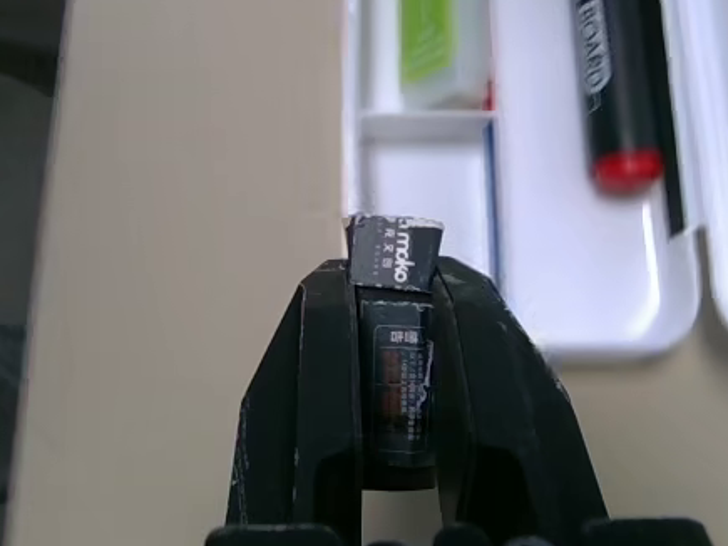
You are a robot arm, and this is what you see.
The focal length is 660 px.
[INFO] camera depth of the spot at (x=72, y=206): 6.9 inches.
[INFO] sensor-to-clip @ (x=397, y=253) distance: 4.5 inches.
[INFO] which farther the spot at (x=82, y=275) or the spot at (x=531, y=382): The spot at (x=82, y=275).
[INFO] lens-to-spot at (x=173, y=134) distance: 7.2 inches.
[INFO] the spot at (x=310, y=22) range from camera: 7.5 inches.
[INFO] the spot at (x=713, y=426) camera range: 6.9 inches.
